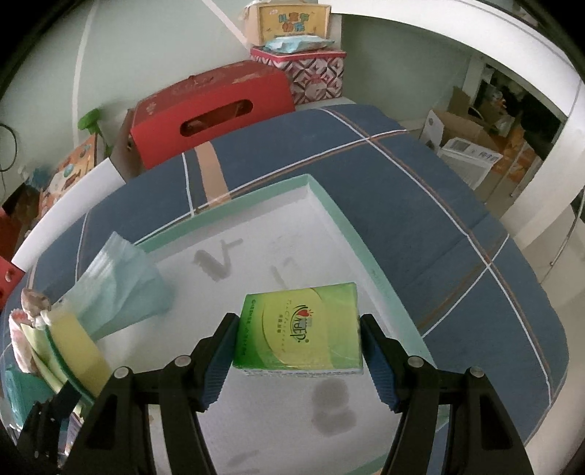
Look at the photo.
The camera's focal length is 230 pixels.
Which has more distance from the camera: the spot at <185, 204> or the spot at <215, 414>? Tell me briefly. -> Probably the spot at <185, 204>.
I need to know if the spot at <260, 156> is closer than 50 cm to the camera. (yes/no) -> Yes.
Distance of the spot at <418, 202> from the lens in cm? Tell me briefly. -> It's roughly 20.9 cm from the lens.
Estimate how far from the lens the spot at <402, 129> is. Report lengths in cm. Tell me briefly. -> That's 28.5 cm.
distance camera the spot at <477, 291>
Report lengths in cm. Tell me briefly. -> It's roughly 16.1 cm from the lens.
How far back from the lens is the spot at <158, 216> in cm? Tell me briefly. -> It's roughly 22.8 cm from the lens.
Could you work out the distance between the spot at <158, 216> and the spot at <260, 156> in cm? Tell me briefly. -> Looks like 14.6 cm.
